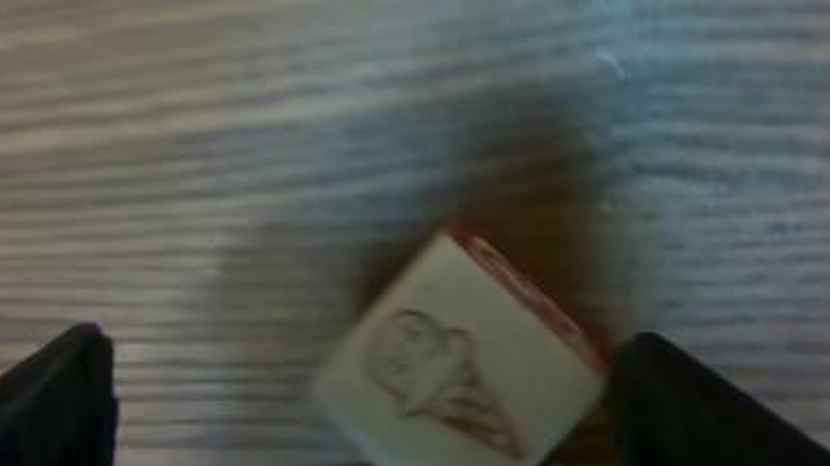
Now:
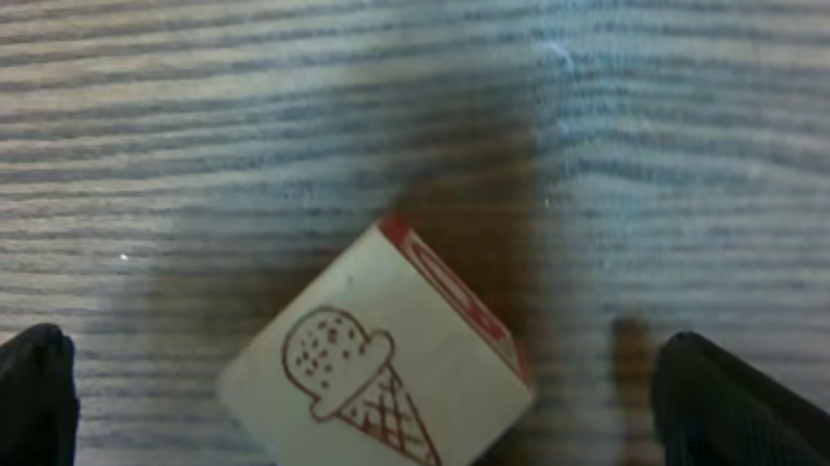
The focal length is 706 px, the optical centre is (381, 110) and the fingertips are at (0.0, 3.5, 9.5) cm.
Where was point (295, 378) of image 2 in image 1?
[380, 378]
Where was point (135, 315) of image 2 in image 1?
[223, 324]
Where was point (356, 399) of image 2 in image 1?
[439, 395]
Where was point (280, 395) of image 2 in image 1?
[368, 394]
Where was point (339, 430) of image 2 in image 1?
[424, 424]
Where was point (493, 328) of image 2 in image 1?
[563, 324]
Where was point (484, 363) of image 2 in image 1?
[558, 356]
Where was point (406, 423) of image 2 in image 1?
[487, 415]
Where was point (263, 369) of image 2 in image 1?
[351, 371]
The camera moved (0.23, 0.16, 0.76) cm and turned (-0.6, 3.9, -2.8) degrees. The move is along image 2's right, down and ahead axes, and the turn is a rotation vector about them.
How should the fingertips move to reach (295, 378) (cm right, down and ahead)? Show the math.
In image 1: (380, 378)
Lens distortion: small, but there's too little parallax to triangulate reliably
Depth ≈ 8.7 cm
Right of the camera = (x - centre x) * depth / focal length = (295 - 381) * 8.7 / 706 = -1.1 cm
Down from the camera = (y - centre y) * depth / focal length = (378 - 110) * 8.7 / 706 = 3.3 cm
From the fingertips = (right, down, depth) - fingertips = (-1.1, 3.3, 8.7) - (0.0, 3.5, 9.5) = (-1.1, -0.2, -0.8) cm
Between the fingers? yes
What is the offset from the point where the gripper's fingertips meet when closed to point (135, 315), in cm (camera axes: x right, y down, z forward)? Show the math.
In image 1: (223, 324)
Lens distortion: small
With the camera's turn undone = (223, 324) rotated by (0.6, -3.9, 2.8) degrees = (162, 311)
Shift in x = 162 - 135 = 27 px
Pixels from centre = 162 - 381 = -219 px
Depth = (focal length * move right - pixels from centre * move ahead) / shift = (706 * 0.23 - (-219) * 0.76) / 27 = (162.38 - (-166.44)) / 27 = 328.82 / 27 = 12.2 cm
Right of the camera = (x - centre x) * depth / focal length = (135 - 381) * 12.2 / 706 = -4.3 cm
Down from the camera = (y - centre y) * depth / focal length = (315 - 110) * 12.2 / 706 = 3.5 cm
From the fingertips = (right, down, depth) - fingertips = (-4.3, 3.5, 12.2) - (0.0, 3.5, 9.5) = (-4.3, 0.0, 2.7) cm
Between the fingers? no
